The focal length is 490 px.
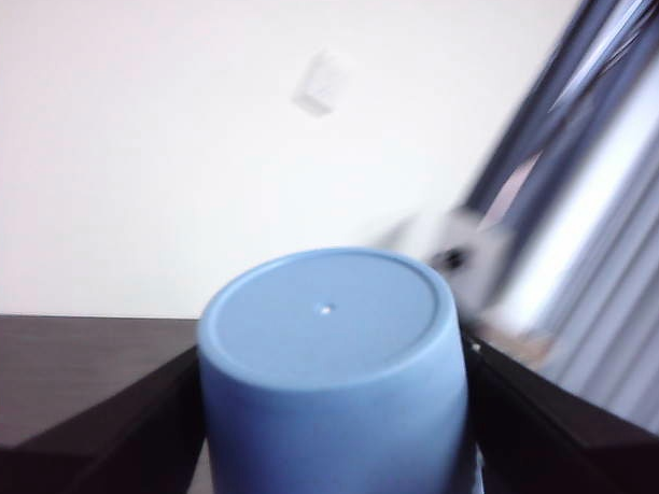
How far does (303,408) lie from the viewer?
8.6 cm

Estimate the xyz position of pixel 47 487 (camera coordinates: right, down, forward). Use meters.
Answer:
(-0.038, 0.032, 0.066)

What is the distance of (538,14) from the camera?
3.576 feet

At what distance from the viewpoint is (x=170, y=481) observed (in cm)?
10.2

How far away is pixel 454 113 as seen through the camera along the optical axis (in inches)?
41.58

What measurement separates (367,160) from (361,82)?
154 millimetres

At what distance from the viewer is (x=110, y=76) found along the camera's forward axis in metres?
0.631

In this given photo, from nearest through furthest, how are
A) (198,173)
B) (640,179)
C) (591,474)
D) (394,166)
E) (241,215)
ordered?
(591,474) → (198,173) → (241,215) → (394,166) → (640,179)

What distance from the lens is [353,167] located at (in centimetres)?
95.7

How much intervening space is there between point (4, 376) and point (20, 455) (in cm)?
67.8

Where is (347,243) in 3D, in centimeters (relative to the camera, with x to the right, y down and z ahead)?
(3.8, -0.7, 103.4)

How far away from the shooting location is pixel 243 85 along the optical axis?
752 millimetres

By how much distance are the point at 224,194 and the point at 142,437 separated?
2.453 ft

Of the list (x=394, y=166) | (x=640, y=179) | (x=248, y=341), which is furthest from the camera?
(x=640, y=179)

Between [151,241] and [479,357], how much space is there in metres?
0.732

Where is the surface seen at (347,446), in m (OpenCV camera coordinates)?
(0.003, 0.036, 0.088)

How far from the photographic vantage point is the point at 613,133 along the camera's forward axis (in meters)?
1.328

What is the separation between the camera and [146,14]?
0.627m

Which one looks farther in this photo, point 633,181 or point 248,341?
point 633,181

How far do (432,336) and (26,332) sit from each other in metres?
0.775

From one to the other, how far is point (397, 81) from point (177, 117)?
17.03 inches

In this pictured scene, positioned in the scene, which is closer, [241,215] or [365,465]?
[365,465]

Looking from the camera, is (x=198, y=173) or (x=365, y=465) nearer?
(x=365, y=465)
